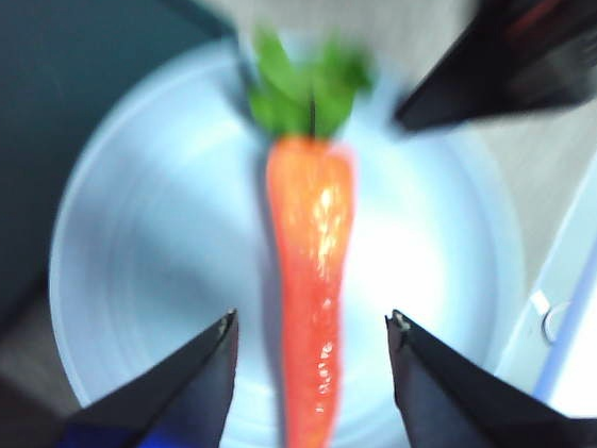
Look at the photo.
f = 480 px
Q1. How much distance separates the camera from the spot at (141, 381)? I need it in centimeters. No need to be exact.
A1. Roughly 9 cm.

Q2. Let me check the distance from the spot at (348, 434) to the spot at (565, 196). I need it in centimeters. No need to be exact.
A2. Roughly 23 cm.

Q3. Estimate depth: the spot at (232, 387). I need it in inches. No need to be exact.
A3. Its depth is about 5 in.

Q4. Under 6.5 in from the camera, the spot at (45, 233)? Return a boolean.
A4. false

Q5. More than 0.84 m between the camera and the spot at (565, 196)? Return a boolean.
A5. false

